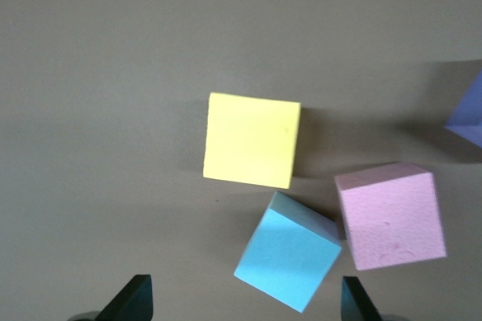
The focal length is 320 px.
Query: Determine which of the purple block at (389, 206) and the blue block at (294, 246) is farther from the gripper's fingertips and name it.
Result: the purple block
Query: Taking the yellow block at (252, 132) as the fixed target, in which direction, right or left, must the purple block at (389, 206) travel within the frame?
Result: left
Query: The purple block at (389, 206) won't move. To reach it, does the yellow block at (252, 132) go up or down in the image?
Result: down
Query: Moving 40 mm along the pointing direction, do the gripper's fingertips overshoot the yellow block at (252, 132)?
Result: no
